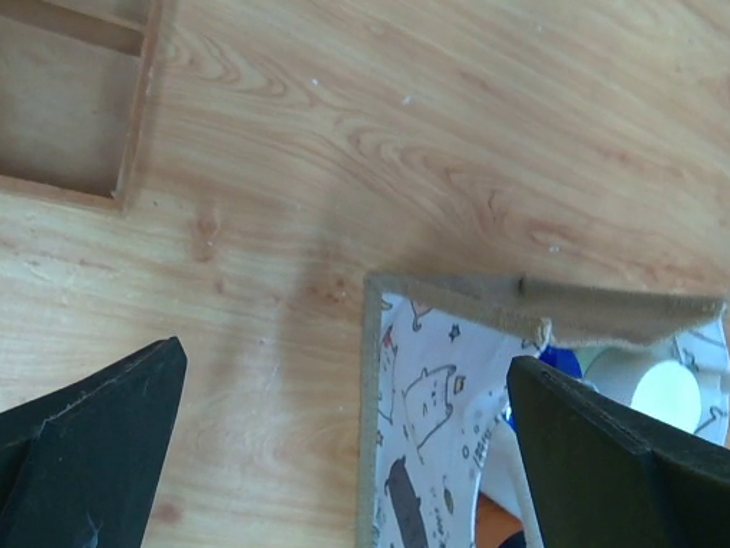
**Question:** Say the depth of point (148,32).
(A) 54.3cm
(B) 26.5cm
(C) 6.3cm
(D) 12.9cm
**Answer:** (B)

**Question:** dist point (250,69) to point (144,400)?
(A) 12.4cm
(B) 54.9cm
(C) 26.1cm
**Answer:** (C)

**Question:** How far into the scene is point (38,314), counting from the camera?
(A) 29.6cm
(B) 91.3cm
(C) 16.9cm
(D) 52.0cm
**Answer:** (A)

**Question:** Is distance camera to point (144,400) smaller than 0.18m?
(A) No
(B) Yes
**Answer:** (B)

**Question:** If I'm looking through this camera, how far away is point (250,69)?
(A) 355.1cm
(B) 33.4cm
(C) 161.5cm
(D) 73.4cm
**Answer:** (B)

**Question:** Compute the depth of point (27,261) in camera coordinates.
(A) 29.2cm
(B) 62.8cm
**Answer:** (A)

